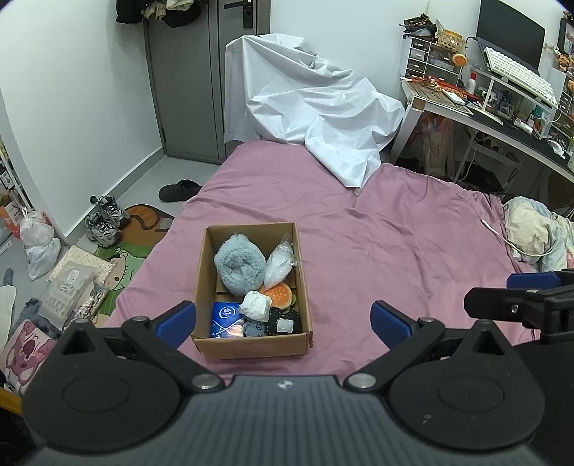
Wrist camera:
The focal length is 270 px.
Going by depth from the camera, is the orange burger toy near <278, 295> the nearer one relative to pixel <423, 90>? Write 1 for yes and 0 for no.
1
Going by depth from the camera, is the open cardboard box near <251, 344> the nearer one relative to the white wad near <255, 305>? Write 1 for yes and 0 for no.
1
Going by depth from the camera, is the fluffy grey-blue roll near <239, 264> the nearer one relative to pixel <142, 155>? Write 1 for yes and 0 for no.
1
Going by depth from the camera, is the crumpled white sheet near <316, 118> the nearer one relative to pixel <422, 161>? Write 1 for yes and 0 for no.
1
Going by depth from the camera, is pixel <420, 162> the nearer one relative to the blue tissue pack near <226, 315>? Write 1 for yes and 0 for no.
0
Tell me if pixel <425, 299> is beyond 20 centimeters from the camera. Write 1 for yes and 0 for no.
1
